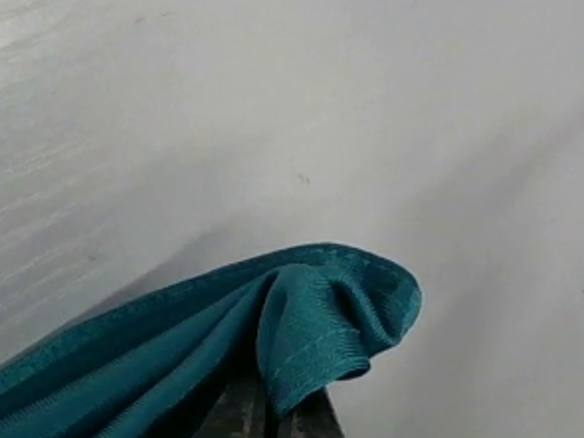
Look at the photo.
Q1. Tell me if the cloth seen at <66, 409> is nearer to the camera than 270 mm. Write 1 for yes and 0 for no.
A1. 1

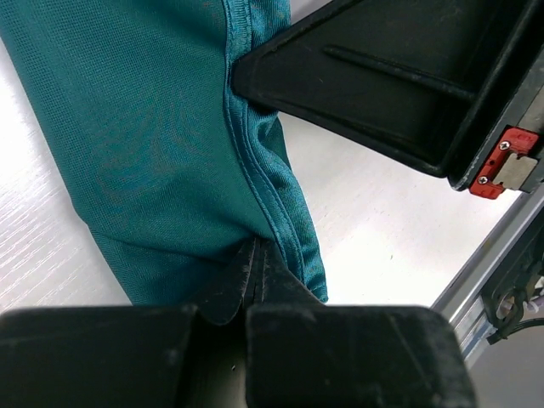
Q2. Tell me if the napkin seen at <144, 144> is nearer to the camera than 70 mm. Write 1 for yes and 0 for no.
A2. 0

